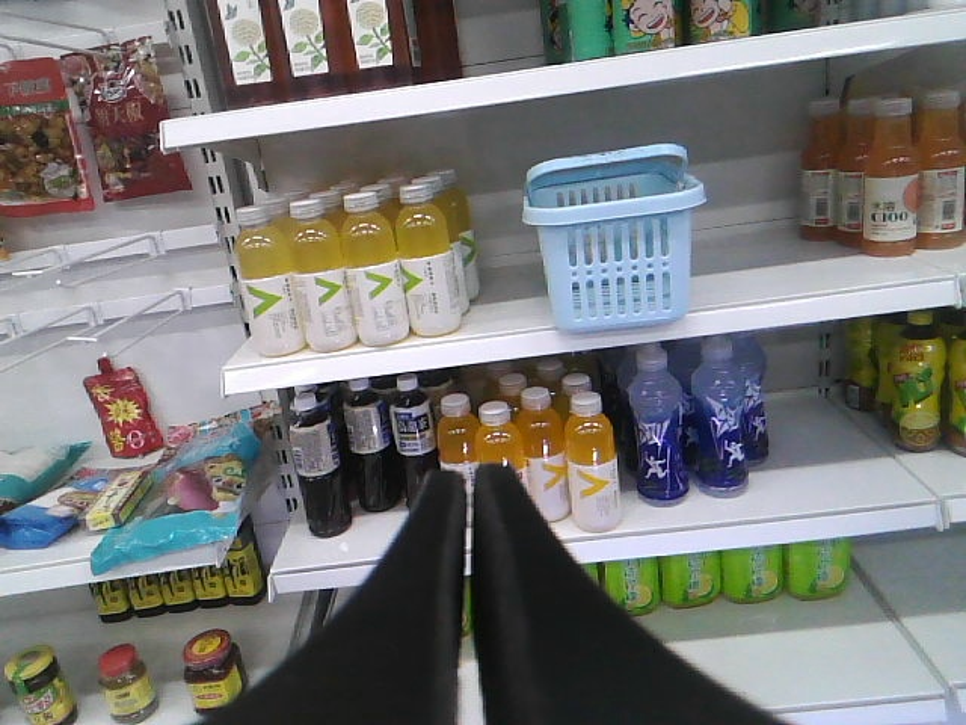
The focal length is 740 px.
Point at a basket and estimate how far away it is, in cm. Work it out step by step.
Location: (616, 256)
Opposite edges: (605, 151), (632, 327)
Size in the image = sqrt((632 - 605)^2 + (327 - 151)^2) = 178 px
Physical size: about 19.8 cm
Depth = focal length * physical size / size in the image = 740 * 19.8 / 178 = 82.3 cm
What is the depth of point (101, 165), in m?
1.019
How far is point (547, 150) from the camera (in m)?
1.164
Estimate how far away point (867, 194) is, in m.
0.963
